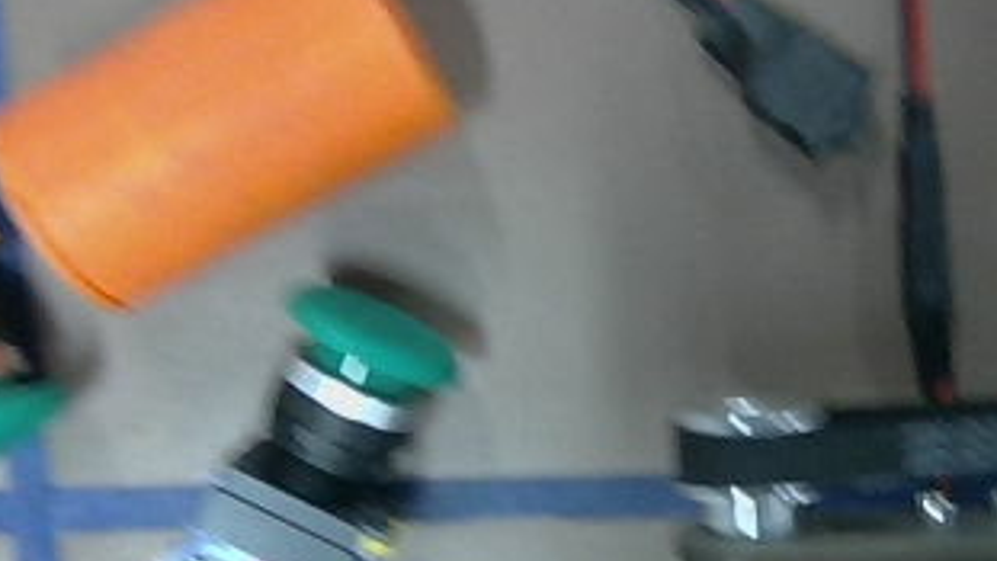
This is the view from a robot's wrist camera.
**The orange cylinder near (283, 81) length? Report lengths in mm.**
around 83 mm

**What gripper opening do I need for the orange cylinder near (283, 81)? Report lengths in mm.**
around 45 mm

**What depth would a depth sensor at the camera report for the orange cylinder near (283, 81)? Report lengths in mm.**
around 277 mm

